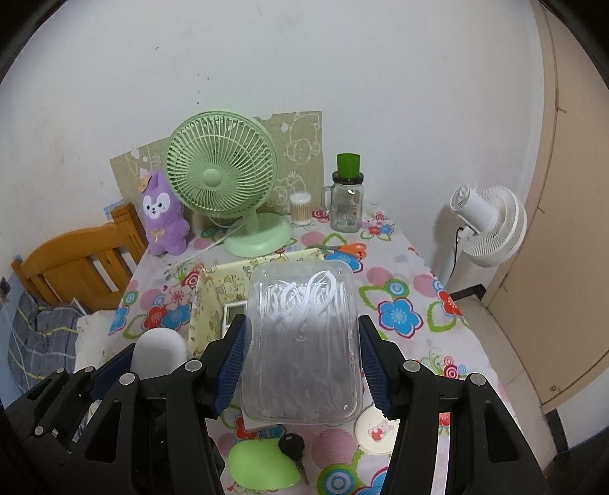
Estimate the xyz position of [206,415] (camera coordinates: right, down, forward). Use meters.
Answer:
(-0.033, 0.053, 0.062)

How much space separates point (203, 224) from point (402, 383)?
26.61 inches

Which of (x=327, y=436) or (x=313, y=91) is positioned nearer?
(x=327, y=436)

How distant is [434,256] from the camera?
35.83 inches

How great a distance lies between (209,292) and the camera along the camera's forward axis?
0.349 meters

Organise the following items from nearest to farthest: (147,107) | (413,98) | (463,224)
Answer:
(147,107), (413,98), (463,224)

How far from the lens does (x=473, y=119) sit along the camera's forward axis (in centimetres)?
53.3

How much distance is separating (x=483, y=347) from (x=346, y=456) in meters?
1.250

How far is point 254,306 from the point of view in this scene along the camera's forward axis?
0.125m

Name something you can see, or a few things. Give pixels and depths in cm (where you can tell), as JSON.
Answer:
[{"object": "green oval case", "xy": [263, 466]}, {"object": "black key", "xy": [292, 446], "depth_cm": 21.9}, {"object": "white floor fan", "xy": [491, 225], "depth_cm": 56.1}, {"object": "round white coaster", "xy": [376, 428], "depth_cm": 23.0}]

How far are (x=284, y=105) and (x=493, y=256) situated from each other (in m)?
0.731

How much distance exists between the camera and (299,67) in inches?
16.53

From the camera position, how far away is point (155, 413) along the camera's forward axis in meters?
0.061

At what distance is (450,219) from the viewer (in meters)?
0.794

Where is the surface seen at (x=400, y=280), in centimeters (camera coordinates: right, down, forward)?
(19.3, 3.8, 43.7)

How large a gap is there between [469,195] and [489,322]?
101.9 centimetres

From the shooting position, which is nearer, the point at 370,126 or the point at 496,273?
the point at 370,126

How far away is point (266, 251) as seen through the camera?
0.528 meters
